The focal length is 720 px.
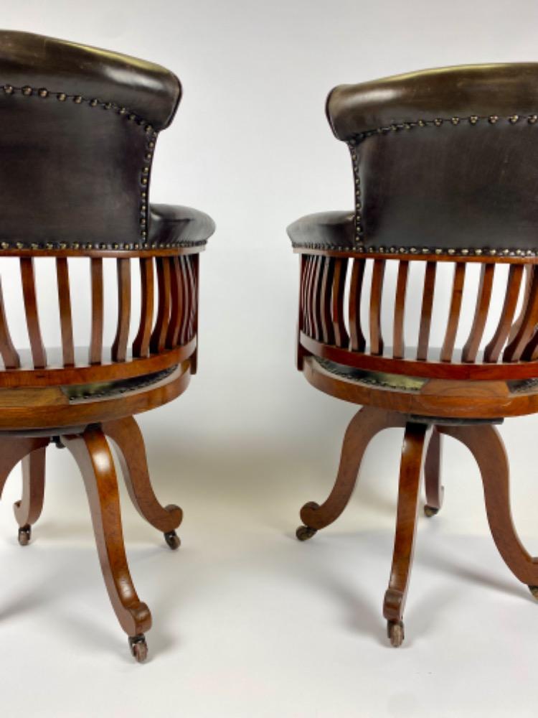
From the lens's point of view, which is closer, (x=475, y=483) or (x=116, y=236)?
(x=116, y=236)

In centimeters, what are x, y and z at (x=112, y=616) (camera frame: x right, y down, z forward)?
(-37, 60, 167)

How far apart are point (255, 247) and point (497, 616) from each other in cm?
153

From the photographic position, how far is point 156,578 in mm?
1856

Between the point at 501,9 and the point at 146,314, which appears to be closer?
the point at 146,314

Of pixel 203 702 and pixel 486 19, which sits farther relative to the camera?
pixel 486 19

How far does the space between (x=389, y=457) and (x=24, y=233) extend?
1.74 meters

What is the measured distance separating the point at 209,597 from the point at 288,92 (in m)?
1.79

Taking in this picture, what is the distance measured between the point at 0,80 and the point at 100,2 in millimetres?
1627

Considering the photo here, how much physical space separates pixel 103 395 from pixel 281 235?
1.41m

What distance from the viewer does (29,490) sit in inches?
78.3

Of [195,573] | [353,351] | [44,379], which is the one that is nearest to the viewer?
[44,379]

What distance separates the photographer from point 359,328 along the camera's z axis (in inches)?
62.9

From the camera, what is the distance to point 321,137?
2645 mm

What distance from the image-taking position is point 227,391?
2.72m

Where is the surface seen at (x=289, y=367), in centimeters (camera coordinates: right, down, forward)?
(8, 3, 274)

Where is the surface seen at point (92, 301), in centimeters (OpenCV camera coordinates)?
(-33, -11, 135)

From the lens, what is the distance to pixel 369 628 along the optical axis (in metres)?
1.64

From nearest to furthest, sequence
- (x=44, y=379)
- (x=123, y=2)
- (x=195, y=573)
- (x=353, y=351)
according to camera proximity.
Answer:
1. (x=44, y=379)
2. (x=353, y=351)
3. (x=195, y=573)
4. (x=123, y=2)

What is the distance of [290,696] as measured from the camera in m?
1.40

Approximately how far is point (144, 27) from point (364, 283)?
4.00 ft

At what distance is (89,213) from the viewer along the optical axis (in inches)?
51.1

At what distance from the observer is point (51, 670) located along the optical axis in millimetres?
1458
